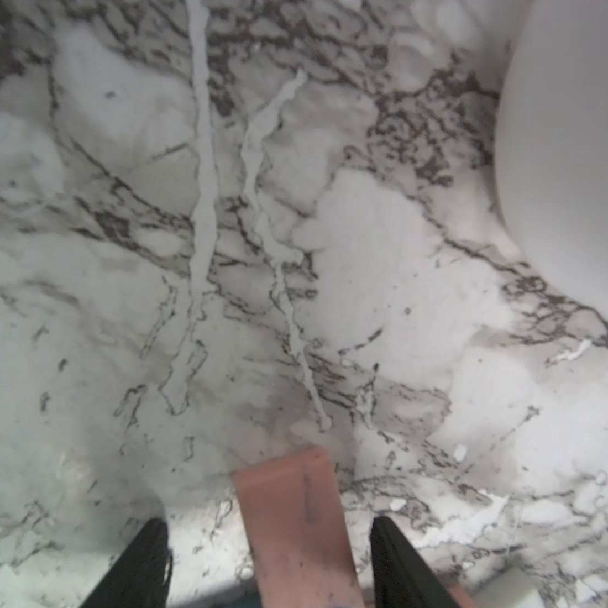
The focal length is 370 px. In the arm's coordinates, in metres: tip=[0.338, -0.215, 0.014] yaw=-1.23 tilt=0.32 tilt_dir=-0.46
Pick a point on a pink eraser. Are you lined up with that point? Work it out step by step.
Pink eraser: pixel (300, 548)
Where the gripper would land: (263, 533)
Error right in the picture ≈ 0.006 m
Error up in the picture ≈ 0.003 m
Picture right, in the arm's axes = (cos(yaw), sin(yaw)) = (cos(-1.23), sin(-1.23)) = (0.334, -0.942)
Picture up, in the arm's axes = (-sin(yaw), cos(yaw)) = (0.942, 0.334)
Move = error right × picture right + error up × picture up = 0.006 × (0.334, -0.942) + 0.003 × (0.942, 0.334) = (0.005, -0.005) m
Target = tip + move = (0.338, -0.215) + (0.005, -0.005) = (0.343, -0.220) m
Distance to move = √(0.005² + (-0.005)²) = 0.007 m
Lined up (within 0.02 m)? 0.007 < 0.02, so yes
